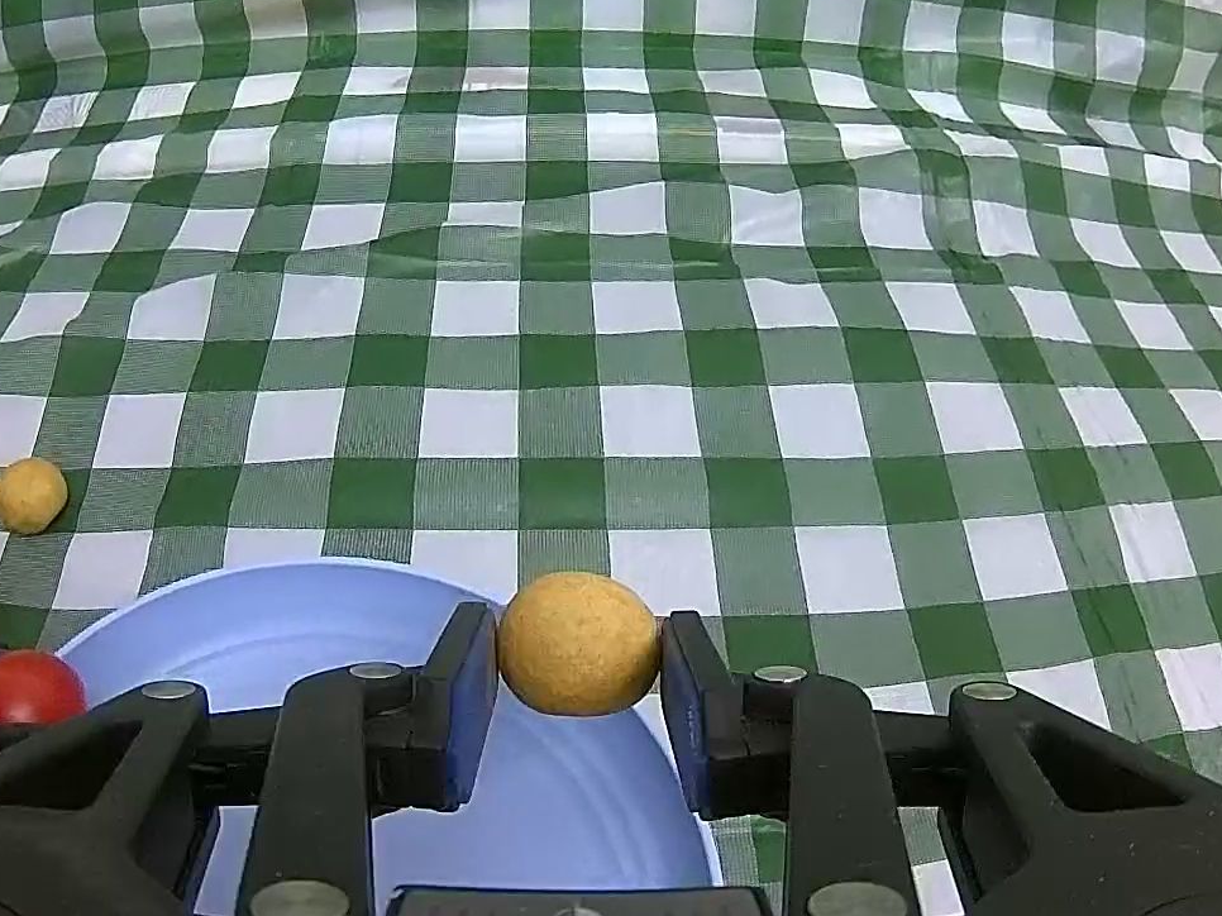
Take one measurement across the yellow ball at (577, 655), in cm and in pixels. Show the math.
Physical size ≈ 2.2 cm
Endpoints: (574, 716), (582, 572)
Apparent size = √((582 - 574)² + (716 - 572)²) = 144 px
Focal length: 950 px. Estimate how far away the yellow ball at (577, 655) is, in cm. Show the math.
Distance = focal length · physical size / apparent size = 950 · 2.2 / 144 = 14.5 cm
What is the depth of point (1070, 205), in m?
0.428
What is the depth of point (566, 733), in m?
0.240
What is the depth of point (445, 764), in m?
0.091
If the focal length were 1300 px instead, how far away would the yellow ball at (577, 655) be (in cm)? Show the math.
Distance = focal length · physical size / apparent size = 1300 · 2.2 / 144 = 19.9 cm
